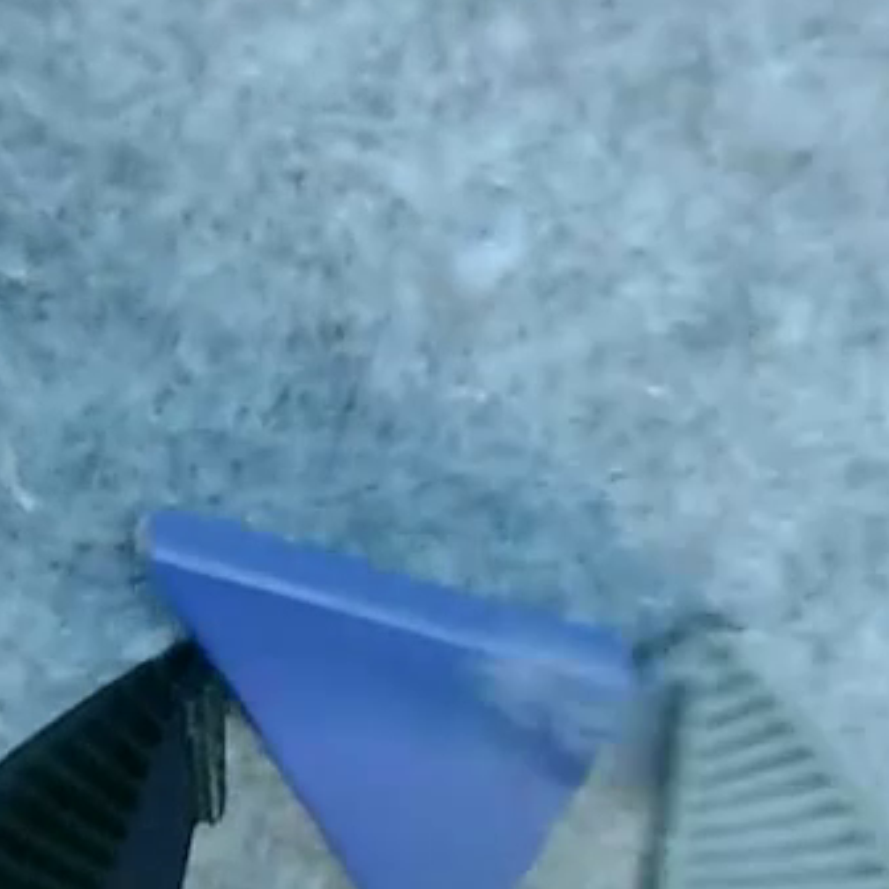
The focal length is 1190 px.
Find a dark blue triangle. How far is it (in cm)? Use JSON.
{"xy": [403, 739], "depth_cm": 11.4}
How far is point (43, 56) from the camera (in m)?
0.09
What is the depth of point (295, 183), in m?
0.10
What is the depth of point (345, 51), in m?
0.09
